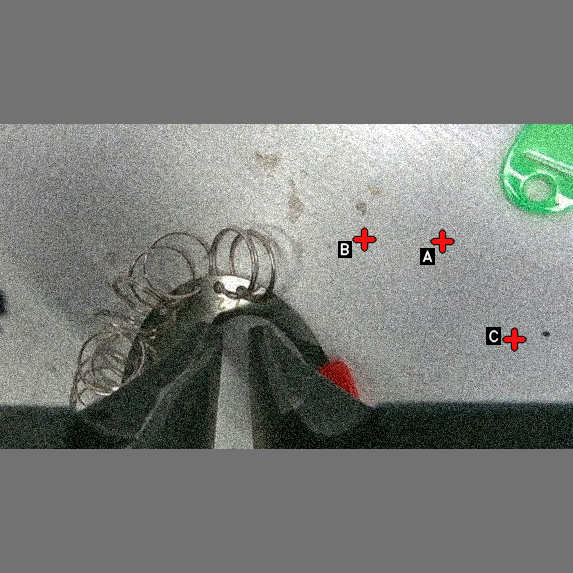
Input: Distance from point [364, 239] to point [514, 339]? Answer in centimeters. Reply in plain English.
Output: Straight line: 5.1 centimeters.
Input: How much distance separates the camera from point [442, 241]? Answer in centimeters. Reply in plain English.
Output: Maybe 13.4 centimeters.
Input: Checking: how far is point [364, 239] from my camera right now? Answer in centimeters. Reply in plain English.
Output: The depth is 13.8 centimeters.
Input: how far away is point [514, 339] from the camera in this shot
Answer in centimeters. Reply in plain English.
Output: 13.5 centimeters from the camera.
